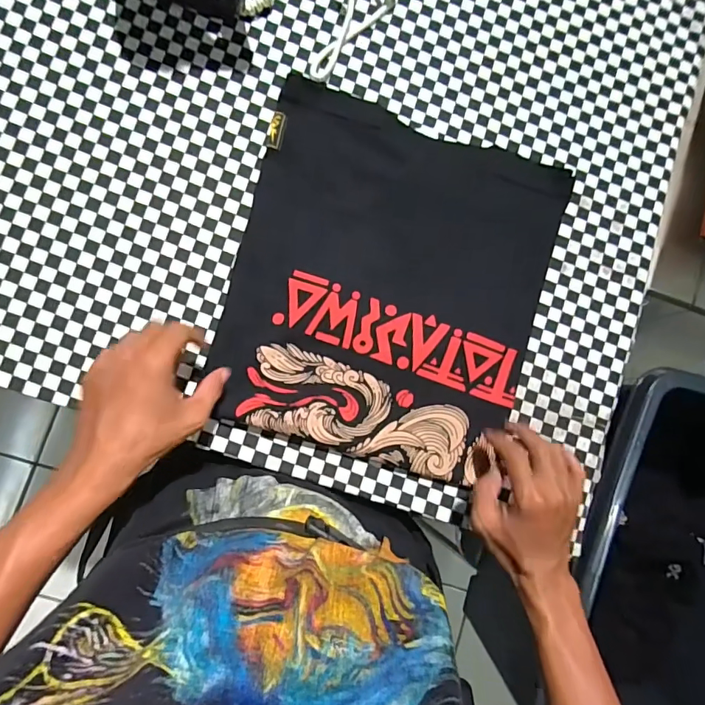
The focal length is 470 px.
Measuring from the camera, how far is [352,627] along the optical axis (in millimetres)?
258

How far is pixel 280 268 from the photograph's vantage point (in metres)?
0.47

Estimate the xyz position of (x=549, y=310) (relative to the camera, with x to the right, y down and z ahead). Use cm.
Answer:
(21.6, -4.6, 51.1)

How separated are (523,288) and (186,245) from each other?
355 mm

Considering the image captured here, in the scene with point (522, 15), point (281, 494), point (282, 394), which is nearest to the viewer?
point (281, 494)

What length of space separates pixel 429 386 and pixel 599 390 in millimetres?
194

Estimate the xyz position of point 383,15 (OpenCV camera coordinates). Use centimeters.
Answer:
(3.5, -37.8, 52.2)

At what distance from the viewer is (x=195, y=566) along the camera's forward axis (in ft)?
0.97

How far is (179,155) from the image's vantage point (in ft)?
1.58

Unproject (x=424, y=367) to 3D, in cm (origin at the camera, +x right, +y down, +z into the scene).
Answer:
(7.3, 1.5, 47.0)

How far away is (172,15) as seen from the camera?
496 mm

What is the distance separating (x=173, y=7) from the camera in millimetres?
494

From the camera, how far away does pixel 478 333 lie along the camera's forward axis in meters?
0.48

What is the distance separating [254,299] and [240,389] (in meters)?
0.09

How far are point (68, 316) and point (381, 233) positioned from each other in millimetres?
321

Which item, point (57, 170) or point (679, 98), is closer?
point (57, 170)

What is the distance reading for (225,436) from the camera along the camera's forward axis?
1.510 ft

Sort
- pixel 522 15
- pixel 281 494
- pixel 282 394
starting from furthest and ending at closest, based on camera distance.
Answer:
pixel 522 15, pixel 282 394, pixel 281 494

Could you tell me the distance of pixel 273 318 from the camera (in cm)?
46.2

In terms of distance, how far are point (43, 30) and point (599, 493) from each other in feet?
2.64

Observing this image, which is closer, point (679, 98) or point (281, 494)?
point (281, 494)

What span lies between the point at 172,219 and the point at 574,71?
0.49 metres

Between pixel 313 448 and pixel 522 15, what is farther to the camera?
pixel 522 15
